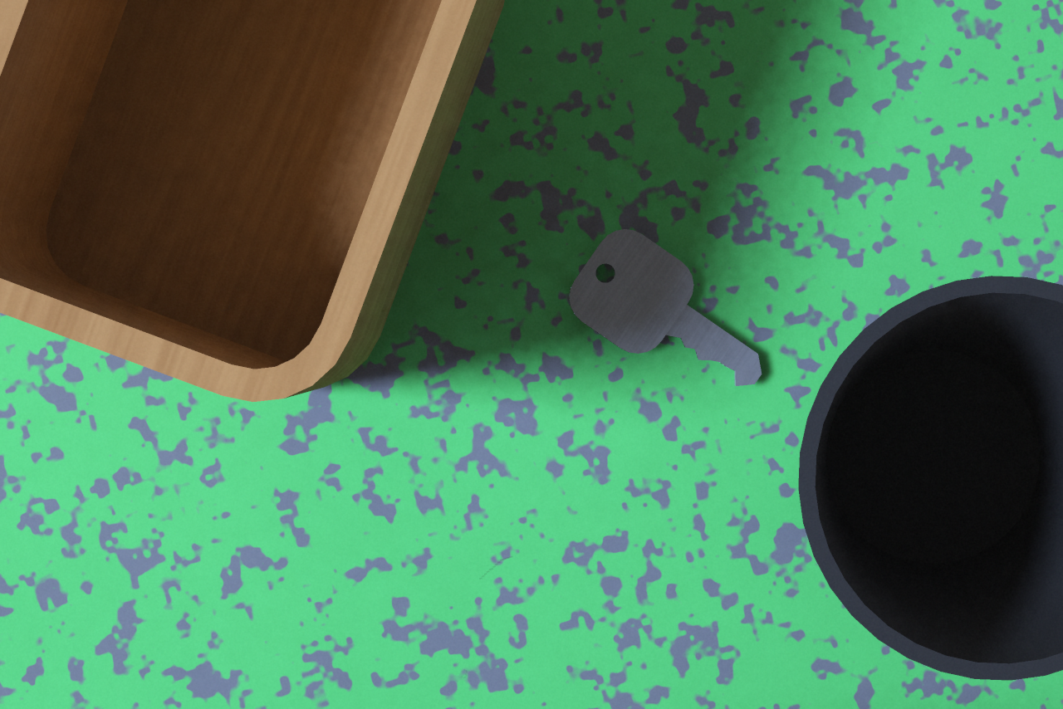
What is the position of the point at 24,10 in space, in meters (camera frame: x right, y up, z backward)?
(-0.088, 0.060, -0.433)

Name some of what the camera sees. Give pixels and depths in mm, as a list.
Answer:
- key [652,305]: 515 mm

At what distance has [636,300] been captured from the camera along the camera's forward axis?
0.52 metres

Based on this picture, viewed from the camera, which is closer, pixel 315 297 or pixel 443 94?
pixel 443 94

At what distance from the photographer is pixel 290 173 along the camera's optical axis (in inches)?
20.29

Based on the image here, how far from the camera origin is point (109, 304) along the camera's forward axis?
1.578 feet

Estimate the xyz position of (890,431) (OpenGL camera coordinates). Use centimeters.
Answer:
(7.4, -1.6, -51.5)

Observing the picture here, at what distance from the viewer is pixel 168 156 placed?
1.691ft

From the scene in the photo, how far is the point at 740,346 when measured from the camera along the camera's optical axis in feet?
1.69

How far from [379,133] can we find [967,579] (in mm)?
151

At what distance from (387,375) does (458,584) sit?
4.6 centimetres

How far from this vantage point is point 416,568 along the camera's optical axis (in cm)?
51.9

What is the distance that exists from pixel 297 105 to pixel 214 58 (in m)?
0.02

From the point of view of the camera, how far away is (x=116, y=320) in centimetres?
43.6

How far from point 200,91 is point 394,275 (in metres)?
0.06

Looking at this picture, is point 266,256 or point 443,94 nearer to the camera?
point 443,94

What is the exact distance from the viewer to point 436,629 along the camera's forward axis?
51.9 centimetres

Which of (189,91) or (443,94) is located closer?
(443,94)
